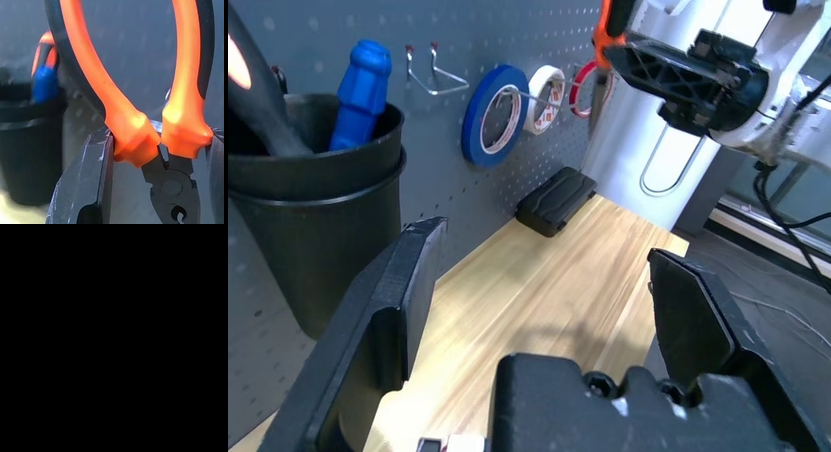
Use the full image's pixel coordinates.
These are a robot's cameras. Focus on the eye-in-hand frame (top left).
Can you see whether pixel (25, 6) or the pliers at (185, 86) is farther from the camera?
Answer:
Pixel (25, 6)
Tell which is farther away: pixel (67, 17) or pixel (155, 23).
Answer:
Pixel (155, 23)
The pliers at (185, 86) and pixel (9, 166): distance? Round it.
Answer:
Approx. 9 inches
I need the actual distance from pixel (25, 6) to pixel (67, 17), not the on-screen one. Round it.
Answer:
Approx. 10 inches
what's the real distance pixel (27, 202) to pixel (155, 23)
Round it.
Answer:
Approx. 8 inches
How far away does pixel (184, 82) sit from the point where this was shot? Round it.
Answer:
Approx. 4 inches
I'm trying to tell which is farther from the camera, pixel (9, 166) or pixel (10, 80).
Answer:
Pixel (10, 80)
